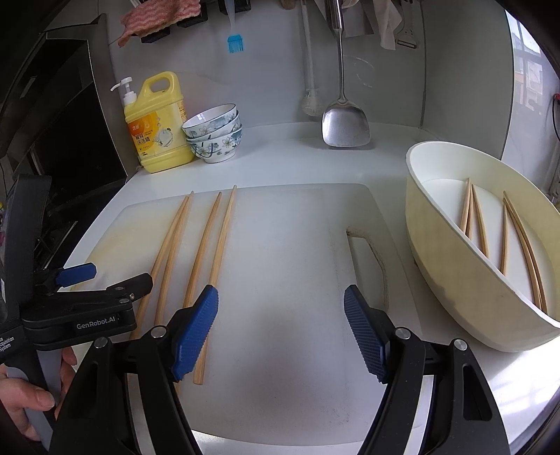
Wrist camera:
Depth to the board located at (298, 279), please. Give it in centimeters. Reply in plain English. The range from the camera to the board located at (298, 279) is 17.1 cm.
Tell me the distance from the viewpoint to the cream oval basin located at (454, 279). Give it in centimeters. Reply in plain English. From the viewpoint of this photo, the cream oval basin located at (454, 279) is 11.1 cm away.
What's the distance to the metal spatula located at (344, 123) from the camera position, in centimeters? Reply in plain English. The metal spatula located at (344, 123) has a depth from the camera of 34.7 cm.
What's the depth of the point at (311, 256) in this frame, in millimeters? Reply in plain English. The distance between the lens and the point at (311, 256) is 187 mm.
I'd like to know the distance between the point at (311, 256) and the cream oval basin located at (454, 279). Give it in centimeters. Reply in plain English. distance from the point at (311, 256) to the cream oval basin located at (454, 279) is roughly 12.1 cm
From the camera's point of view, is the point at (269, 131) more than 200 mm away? yes
